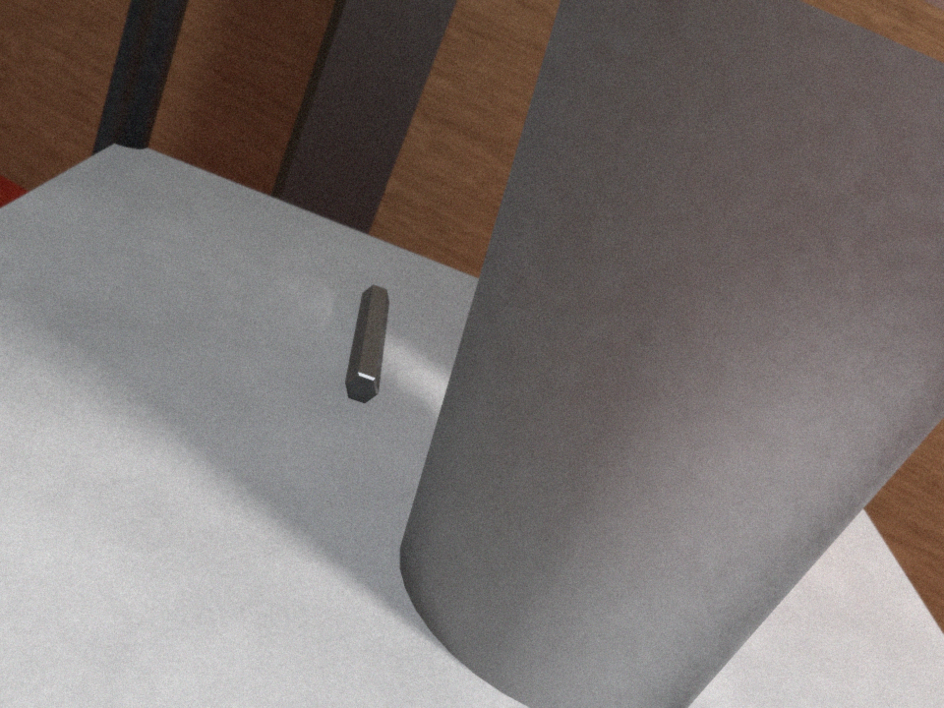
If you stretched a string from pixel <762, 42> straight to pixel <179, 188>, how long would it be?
21.6cm
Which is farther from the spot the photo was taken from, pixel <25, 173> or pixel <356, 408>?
pixel <25, 173>
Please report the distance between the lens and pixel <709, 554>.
13.4cm
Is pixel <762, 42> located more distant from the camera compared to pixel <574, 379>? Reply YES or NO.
NO
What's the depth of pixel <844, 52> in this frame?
10.3cm
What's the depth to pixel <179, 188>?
28.8cm
